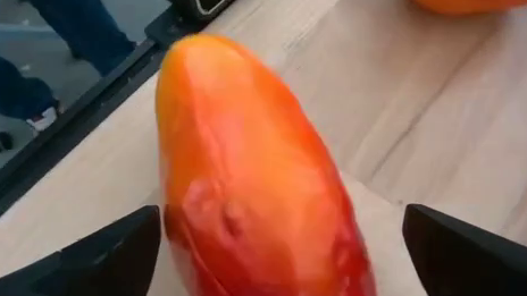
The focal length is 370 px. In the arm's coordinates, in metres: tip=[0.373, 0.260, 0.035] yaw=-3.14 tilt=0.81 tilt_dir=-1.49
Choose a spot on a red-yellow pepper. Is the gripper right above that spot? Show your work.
Red-yellow pepper: at (261, 211)
Going straight down, the gripper lands at: (281, 218)
Error right in the picture ~ -0.004 m
Error up in the picture ~ -0.003 m
Picture right, in the arm's axes = (cos(yaw), sin(yaw)) = (cos(-3.14), sin(-3.14)) = (-1.000, -0.002)
Picture up, in the arm's axes = (-sin(yaw), cos(yaw)) = (0.002, -1.000)
Move = error right * picture right + error up * picture up = -0.004 * (-1.000, -0.002) + (-0.003) * (0.002, -1.000) = (0.004, 0.003) m
Goal = tip + move = (0.373, 0.260) + (0.004, 0.003) = (0.377, 0.263) m
Distance to move = sqrt(0.004**2 + 0.003**2) = 0.005 m
Lined up (within 0.02 m)? 0.005 < 0.02, so yes
